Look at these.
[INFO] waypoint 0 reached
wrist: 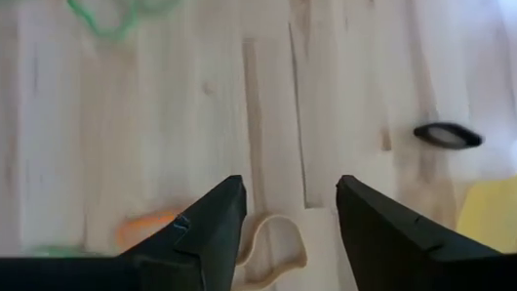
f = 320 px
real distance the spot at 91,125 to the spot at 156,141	5.2 cm
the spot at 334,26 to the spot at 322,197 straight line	15.8 cm
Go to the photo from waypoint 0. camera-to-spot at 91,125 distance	25.5 cm
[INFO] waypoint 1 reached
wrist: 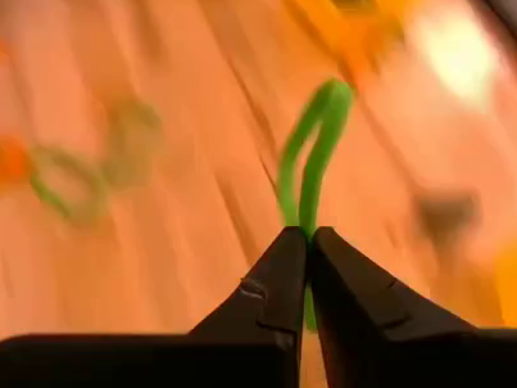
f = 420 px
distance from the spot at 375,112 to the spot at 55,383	41.5 cm
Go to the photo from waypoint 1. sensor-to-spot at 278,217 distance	35.3 cm
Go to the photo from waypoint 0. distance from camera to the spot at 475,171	30.2 cm
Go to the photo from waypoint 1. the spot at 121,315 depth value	30.4 cm
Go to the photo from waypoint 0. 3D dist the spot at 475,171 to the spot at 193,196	26.8 cm
